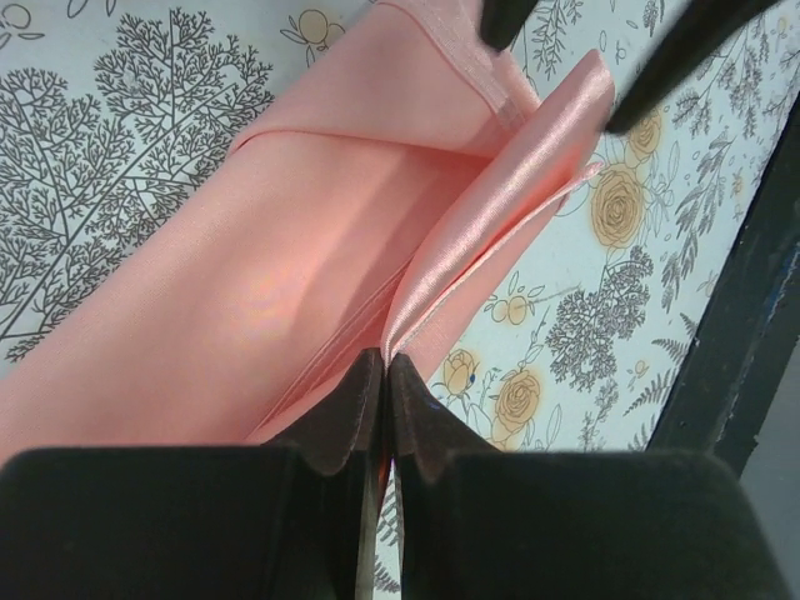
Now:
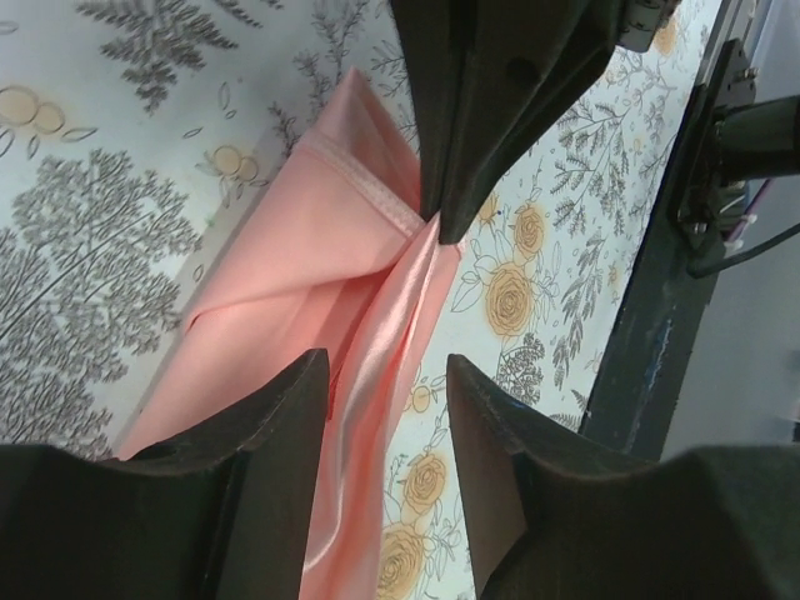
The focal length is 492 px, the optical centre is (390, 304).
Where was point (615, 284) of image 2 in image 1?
[739, 196]
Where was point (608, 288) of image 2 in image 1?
[730, 200]
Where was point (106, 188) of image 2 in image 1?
[188, 53]
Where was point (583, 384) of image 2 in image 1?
[693, 308]
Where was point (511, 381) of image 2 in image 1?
[615, 299]
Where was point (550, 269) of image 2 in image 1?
[665, 173]
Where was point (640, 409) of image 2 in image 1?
[755, 342]
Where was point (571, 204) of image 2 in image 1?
[696, 97]
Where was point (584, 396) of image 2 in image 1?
[693, 322]
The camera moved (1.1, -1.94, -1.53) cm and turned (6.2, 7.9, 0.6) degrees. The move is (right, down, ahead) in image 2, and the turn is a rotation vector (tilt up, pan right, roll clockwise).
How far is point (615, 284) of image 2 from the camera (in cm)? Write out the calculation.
Match in image 1: (739, 196)
Lens distortion: small
With the camera's turn undone = (739, 196) rotated by (-6.2, -7.9, -0.6) degrees = (640, 254)
Disparity in y = 254 - 284 = -30 px
Pixels from centre = 254 - 304 = -50 px
Depth = (focal length × move down - pixels from centre × move ahead) / disparity = (492 × (-1.94) - (-50) × (-1.53)) / (-30) = (-954.48 - 76.5) / (-30) = -1030.98 / (-30) = 34.4 cm
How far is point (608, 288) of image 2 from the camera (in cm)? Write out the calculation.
Match in image 1: (730, 200)
Lens distortion: small
With the camera's turn undone = (730, 200) rotated by (-6.2, -7.9, -0.6) degrees = (633, 258)
Disparity in y = 258 - 288 = -30 px
Pixels from centre = 258 - 304 = -46 px
Depth = (focal length × move down - pixels from centre × move ahead) / disparity = (492 × (-1.94) - (-46) × (-1.53)) / (-30) = (-954.48 - 70.38) / (-30) = -1024.86 / (-30) = 34.2 cm
